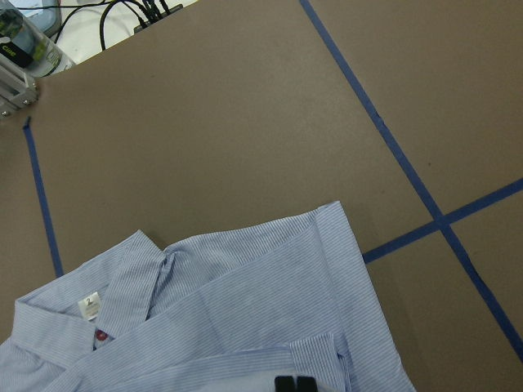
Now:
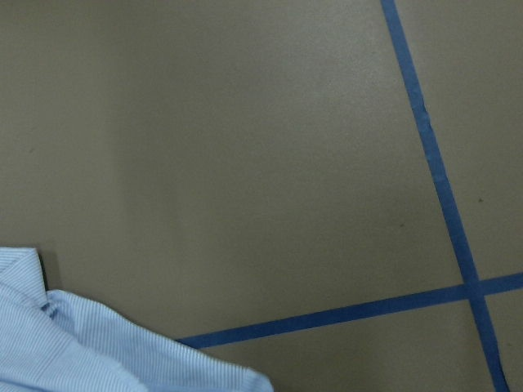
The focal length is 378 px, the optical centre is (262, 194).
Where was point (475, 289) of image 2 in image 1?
[442, 222]
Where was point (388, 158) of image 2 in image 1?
[362, 150]
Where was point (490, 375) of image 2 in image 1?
[469, 276]
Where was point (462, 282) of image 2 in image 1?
[432, 219]
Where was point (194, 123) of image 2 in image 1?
[224, 157]
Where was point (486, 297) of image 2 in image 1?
[451, 225]
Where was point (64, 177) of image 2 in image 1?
[134, 214]
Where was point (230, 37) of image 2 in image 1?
[237, 97]
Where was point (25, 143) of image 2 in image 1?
[100, 197]
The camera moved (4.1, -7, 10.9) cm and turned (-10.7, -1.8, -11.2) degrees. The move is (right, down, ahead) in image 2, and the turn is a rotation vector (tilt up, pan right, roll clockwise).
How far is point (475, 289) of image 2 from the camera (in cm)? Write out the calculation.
Same point in image 1: (442, 222)
Lens distortion: small
Without the rotation = (442, 222) rotated by (10.7, 1.8, 11.2) degrees = (454, 188)
Shift in y = 188 − 289 = -101 px
Pixels from centre = 188 − 194 = -6 px
Depth = (focal length × move down − pixels from centre × move ahead) / shift = (378 × (-7) − (-6) × 10.9) / (-101) = (-2646 − (-65.4)) / (-101) = -2580.6 / (-101) = 25.6 cm
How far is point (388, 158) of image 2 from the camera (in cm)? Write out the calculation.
Same point in image 1: (362, 150)
Lens distortion: small
Without the rotation = (362, 150) rotated by (10.7, 1.8, 11.2) degrees = (393, 99)
Shift in y = 99 − 158 = -59 px
Pixels from centre = 99 − 194 = -95 px
Depth = (focal length × move down − pixels from centre × move ahead) / shift = (378 × (-7) − (-95) × 10.9) / (-59) = (-2646 − (-1035.5)) / (-59) = -1610.5 / (-59) = 27.3 cm
